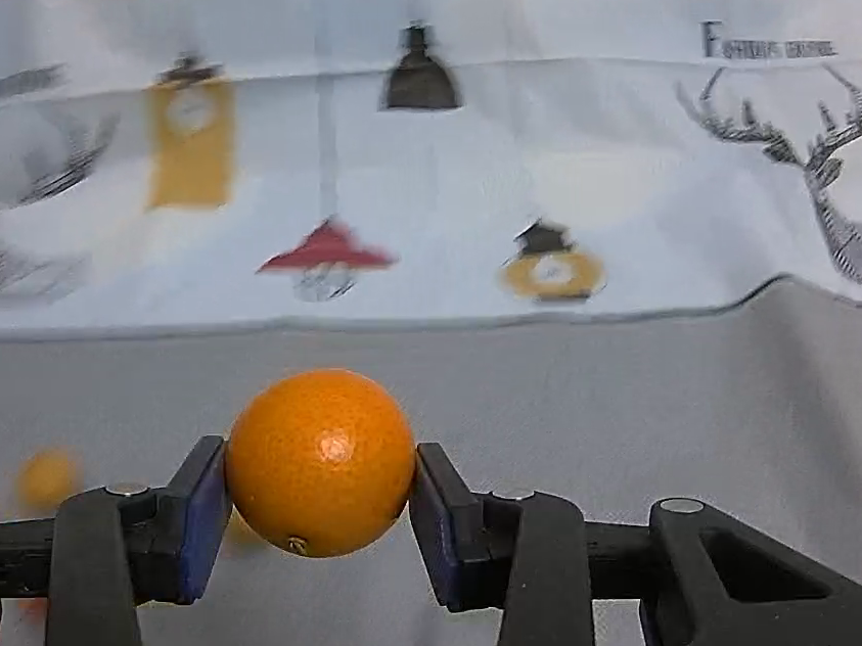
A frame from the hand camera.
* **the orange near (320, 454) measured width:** 3.2 centimetres
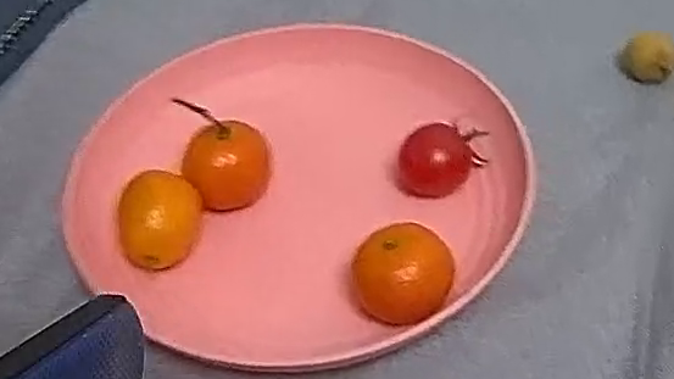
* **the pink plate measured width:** 19.6 centimetres
